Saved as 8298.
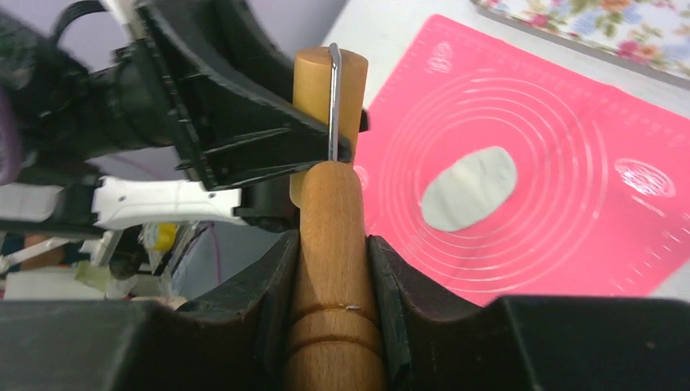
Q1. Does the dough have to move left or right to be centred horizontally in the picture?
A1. left

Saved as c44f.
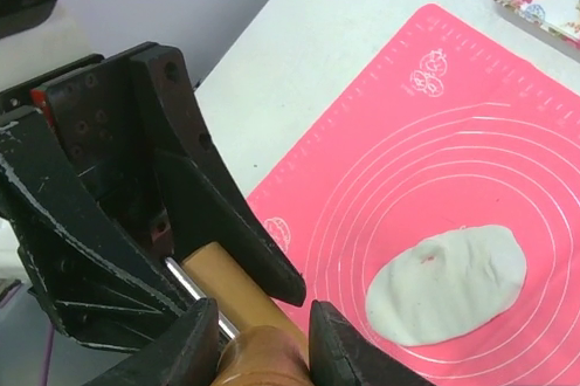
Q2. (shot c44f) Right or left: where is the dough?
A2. right

